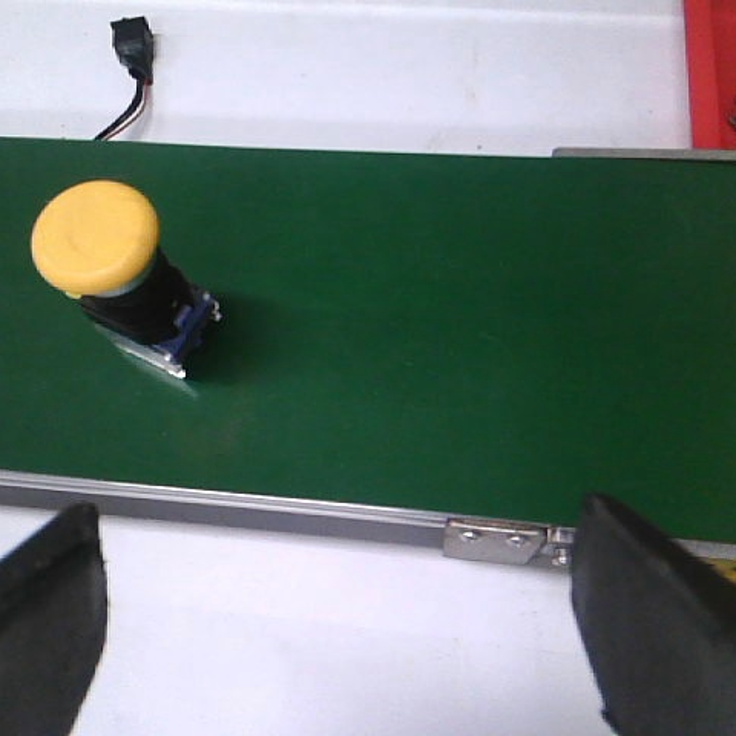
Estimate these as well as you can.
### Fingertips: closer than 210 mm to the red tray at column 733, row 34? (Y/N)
N.

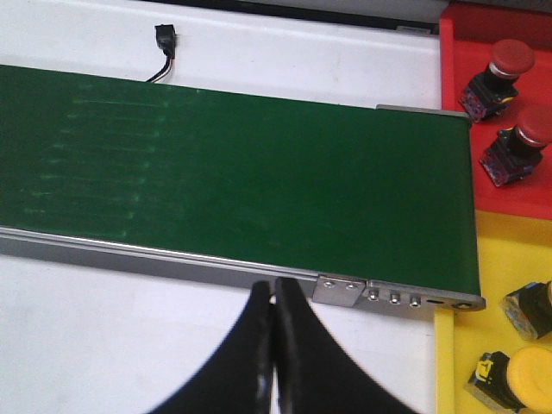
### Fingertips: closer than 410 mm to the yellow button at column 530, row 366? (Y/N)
Y.

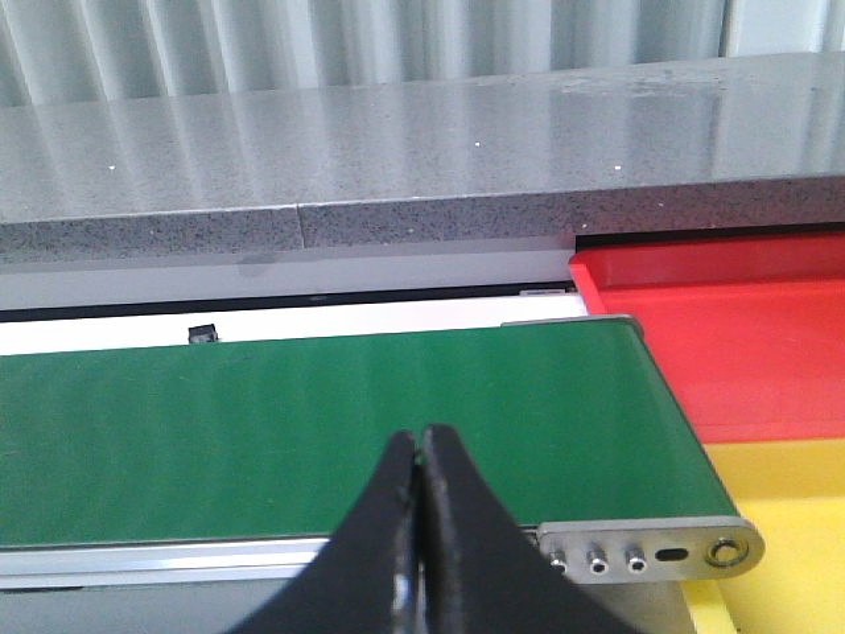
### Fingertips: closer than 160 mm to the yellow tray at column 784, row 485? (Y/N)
N.

